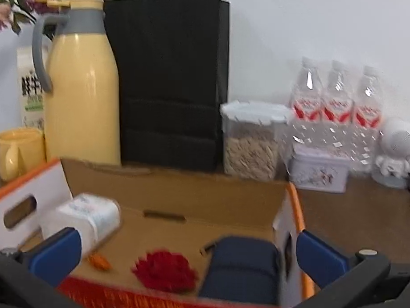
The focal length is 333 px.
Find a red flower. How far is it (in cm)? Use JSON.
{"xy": [164, 270], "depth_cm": 29.8}
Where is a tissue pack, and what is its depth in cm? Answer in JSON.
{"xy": [89, 217], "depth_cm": 35.7}
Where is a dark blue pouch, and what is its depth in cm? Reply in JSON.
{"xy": [241, 270], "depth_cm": 29.8}
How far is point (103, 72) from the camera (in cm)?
53.0
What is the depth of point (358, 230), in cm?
43.0
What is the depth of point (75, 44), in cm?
50.2
